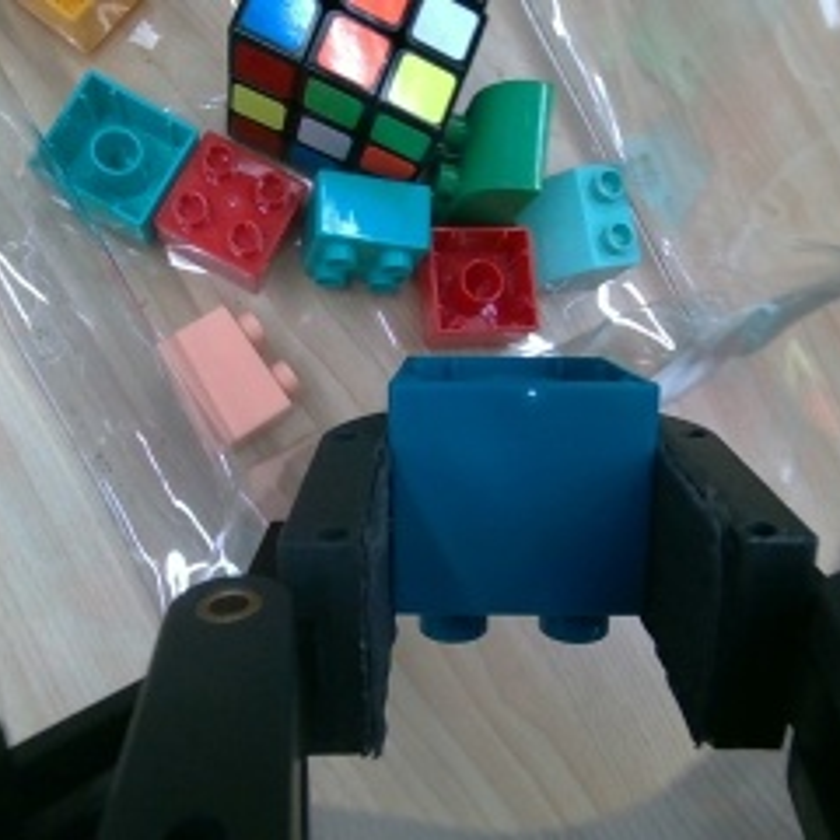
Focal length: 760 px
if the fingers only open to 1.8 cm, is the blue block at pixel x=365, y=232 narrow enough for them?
no
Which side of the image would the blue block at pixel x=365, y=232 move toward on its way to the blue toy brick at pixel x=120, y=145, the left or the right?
left
